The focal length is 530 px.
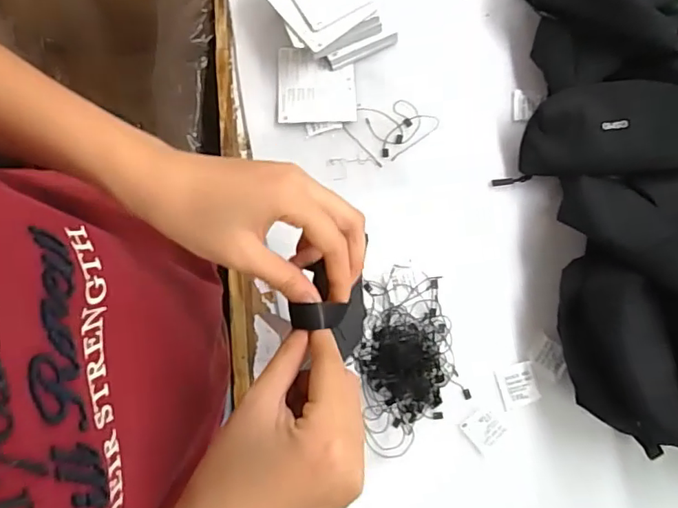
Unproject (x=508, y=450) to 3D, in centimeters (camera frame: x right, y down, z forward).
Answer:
(17.8, 20.6, 56.4)

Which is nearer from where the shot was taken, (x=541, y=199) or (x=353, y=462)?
(x=353, y=462)

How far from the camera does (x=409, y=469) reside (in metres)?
0.567

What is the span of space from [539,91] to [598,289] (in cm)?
26.0

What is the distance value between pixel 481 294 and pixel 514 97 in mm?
244

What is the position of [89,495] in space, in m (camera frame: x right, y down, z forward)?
(-0.103, 0.100, 0.226)

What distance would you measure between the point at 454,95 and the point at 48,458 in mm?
561

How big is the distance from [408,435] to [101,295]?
1.278ft

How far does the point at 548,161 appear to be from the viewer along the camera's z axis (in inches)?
22.85

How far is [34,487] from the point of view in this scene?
0.656ft

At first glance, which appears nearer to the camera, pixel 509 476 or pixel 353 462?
pixel 353 462

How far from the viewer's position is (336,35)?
57.3cm

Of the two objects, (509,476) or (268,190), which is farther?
(509,476)

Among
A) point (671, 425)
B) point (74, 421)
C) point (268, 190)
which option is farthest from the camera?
point (671, 425)

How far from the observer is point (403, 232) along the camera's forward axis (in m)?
0.598

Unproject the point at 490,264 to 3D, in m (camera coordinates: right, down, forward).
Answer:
(0.172, 0.012, 0.603)

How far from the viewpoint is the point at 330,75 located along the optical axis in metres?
0.623

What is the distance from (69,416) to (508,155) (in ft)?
1.765

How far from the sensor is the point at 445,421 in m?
0.570

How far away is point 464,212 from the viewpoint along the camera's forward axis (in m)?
0.610

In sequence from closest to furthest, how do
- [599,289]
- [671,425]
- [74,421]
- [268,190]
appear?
1. [74,421]
2. [268,190]
3. [671,425]
4. [599,289]

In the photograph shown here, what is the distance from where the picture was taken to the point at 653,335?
495mm

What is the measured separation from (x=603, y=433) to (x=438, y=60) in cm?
46.1
